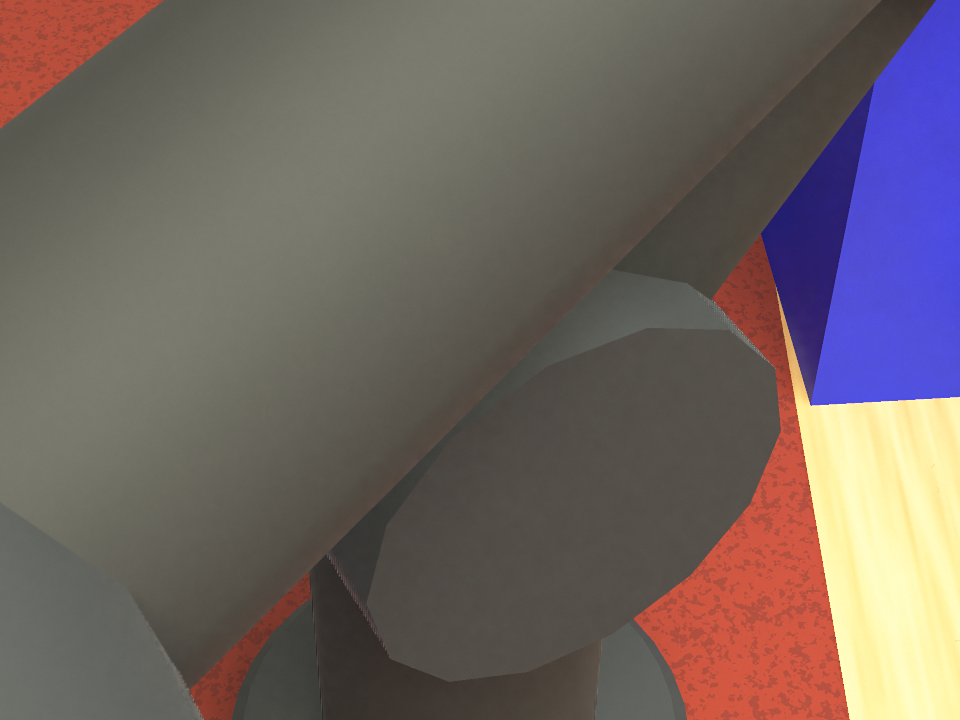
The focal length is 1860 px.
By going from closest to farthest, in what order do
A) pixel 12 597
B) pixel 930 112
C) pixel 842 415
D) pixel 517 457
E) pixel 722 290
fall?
pixel 12 597, pixel 517 457, pixel 930 112, pixel 842 415, pixel 722 290

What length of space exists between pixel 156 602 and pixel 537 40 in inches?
3.51

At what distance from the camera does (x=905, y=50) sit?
0.528m

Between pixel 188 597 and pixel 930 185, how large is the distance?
0.388 m

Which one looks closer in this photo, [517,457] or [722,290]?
[517,457]

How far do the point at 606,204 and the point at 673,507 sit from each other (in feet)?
0.442

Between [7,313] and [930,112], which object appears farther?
[930,112]

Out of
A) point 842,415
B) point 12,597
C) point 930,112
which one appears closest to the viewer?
point 12,597

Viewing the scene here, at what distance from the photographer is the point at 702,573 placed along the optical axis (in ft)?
1.909

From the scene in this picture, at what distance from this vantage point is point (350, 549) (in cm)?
35.3

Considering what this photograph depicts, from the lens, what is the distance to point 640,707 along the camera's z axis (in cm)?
50.5

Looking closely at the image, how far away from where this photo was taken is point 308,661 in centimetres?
51.5

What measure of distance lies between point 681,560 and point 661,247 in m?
0.080

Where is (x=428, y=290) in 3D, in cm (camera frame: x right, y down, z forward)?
(-0.7, -0.9, 24.0)

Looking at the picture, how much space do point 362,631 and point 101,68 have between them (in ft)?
0.668

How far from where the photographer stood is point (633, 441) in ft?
1.182

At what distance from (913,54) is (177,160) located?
34.5cm

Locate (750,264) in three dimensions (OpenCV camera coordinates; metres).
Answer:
(0.099, -0.035, 0.683)

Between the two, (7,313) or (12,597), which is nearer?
(12,597)

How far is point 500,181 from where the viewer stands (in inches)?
9.67

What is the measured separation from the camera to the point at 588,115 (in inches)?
9.96

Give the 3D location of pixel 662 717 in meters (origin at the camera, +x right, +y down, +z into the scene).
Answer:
(0.049, 0.097, 0.503)

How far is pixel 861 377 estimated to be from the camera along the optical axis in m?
0.624
